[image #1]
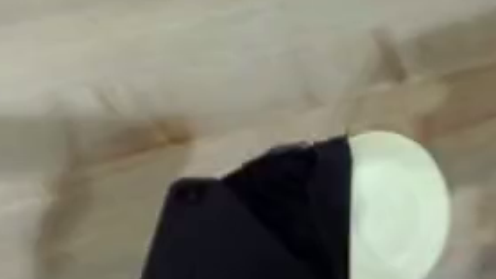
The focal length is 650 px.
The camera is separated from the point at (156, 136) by 413 millimeters.
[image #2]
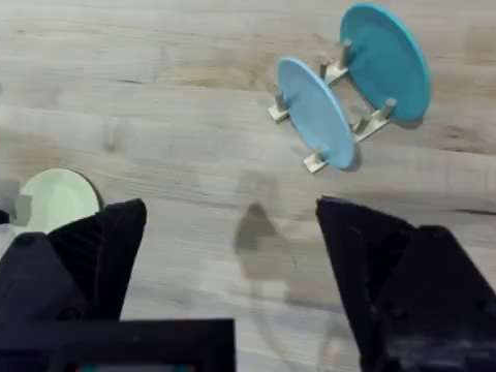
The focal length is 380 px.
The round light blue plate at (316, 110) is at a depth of 338 millimeters.
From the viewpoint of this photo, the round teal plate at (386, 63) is 341 millimeters away.
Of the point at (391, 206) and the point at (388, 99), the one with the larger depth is the point at (391, 206).
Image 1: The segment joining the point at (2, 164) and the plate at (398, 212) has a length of 254 millimeters.
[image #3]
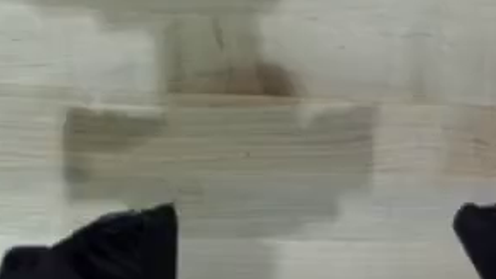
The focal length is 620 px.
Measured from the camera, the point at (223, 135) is 383 millimeters away.
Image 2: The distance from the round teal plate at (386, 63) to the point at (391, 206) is 145 millimeters.
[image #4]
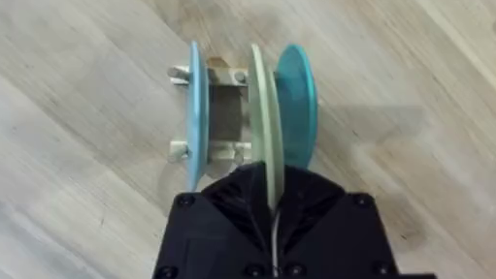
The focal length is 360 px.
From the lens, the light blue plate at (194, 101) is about 224 millimeters away.
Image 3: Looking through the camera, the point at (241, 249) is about 397 millimeters away.
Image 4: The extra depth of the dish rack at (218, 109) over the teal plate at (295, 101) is 99 millimeters.
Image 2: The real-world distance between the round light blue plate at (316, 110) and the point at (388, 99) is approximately 63 millimeters.
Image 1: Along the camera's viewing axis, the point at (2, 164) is 386 millimeters out.
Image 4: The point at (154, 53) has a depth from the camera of 336 millimeters.
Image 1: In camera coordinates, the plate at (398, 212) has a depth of 458 millimeters.
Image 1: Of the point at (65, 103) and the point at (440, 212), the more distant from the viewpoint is the point at (440, 212).
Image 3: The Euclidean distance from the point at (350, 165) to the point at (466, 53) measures 100 millimeters.
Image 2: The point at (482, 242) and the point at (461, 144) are 99 millimeters apart.
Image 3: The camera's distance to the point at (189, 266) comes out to 391 millimeters.
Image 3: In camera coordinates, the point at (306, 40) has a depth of 386 millimeters.
